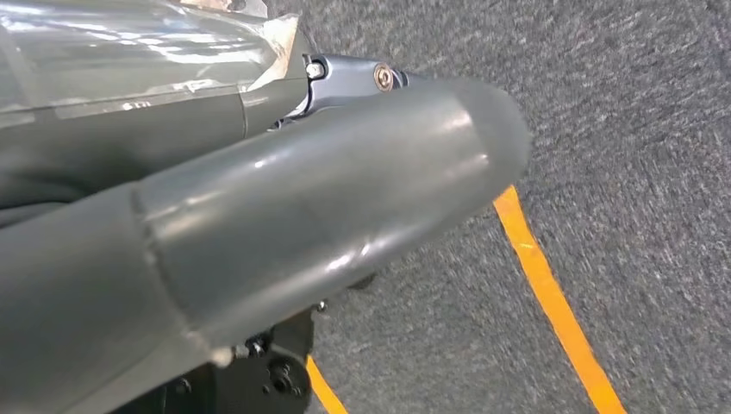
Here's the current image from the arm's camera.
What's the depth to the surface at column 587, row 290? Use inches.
about 22.7in

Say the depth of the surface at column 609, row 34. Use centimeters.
about 48.9cm

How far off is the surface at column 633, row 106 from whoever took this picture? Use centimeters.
about 50.4cm

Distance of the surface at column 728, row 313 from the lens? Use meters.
about 0.530m

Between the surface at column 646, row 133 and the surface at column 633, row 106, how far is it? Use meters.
about 0.043m

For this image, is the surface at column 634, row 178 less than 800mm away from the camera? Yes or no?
yes

